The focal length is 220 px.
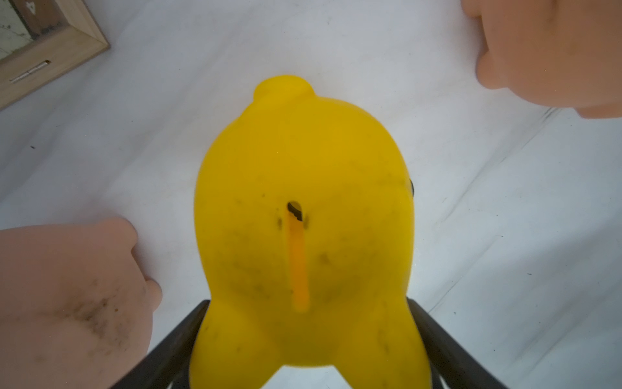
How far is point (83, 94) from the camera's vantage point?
0.474 ft

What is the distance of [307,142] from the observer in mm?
69

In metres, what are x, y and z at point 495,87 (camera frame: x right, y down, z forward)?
(0.136, -0.070, 0.158)

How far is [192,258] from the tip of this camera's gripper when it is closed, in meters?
0.117

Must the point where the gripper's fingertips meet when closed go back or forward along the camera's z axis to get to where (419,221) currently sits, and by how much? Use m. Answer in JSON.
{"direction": "forward", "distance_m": 0.083}

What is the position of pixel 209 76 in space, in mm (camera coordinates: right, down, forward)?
(-67, -72, 148)

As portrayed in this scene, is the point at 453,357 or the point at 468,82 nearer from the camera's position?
the point at 453,357

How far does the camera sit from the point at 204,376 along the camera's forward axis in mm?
65

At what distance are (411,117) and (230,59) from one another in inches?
5.27

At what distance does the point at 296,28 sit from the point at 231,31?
4.3 cm

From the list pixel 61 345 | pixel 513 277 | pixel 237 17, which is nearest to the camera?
pixel 61 345

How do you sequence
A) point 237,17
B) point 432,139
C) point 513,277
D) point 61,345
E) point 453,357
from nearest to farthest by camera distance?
point 453,357 → point 61,345 → point 237,17 → point 432,139 → point 513,277

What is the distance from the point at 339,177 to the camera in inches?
2.67

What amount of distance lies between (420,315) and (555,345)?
0.837 ft

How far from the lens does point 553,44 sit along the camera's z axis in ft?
0.318

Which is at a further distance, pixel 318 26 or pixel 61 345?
pixel 318 26

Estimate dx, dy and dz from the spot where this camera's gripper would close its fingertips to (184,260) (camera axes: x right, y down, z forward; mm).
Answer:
(-96, 1, 74)

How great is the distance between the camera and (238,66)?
0.485 ft

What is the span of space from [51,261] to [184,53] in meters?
0.131

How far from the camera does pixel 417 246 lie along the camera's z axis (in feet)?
0.596

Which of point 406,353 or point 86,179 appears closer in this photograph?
point 406,353

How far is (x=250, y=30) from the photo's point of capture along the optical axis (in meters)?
0.145

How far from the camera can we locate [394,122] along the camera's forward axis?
16.2cm

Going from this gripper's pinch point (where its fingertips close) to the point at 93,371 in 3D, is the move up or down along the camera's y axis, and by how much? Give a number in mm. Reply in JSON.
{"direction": "down", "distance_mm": 32}

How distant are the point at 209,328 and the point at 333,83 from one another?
0.148 m

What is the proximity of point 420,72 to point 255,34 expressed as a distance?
0.118 meters

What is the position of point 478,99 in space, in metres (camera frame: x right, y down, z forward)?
(0.128, -0.064, 0.163)
